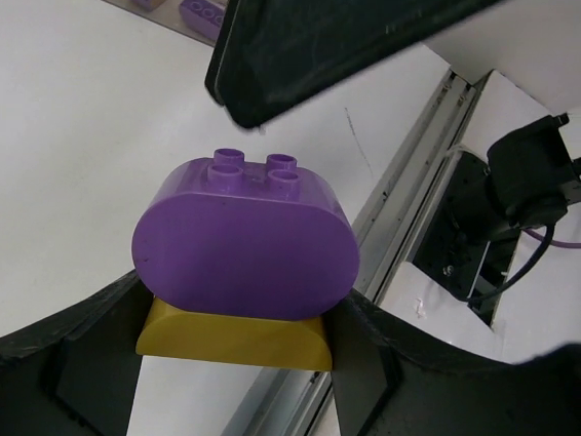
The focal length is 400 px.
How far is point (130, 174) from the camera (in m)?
0.388
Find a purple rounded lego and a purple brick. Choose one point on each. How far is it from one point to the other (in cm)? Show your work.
Purple rounded lego: pixel (239, 237), depth ≈ 10.6 cm
Purple brick: pixel (201, 14), depth ≈ 46.5 cm
Gap in the image plane ≈ 26.6 cm
Depth gap = 46.5 - 10.6 = 35.9 cm
Straight-line distance = sqrt(gap in the image plane^2 + depth gap^2) = sqrt(26.6^2 + 35.9^2) = 44.7 cm
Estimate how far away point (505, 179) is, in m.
0.381
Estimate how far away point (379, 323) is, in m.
0.096
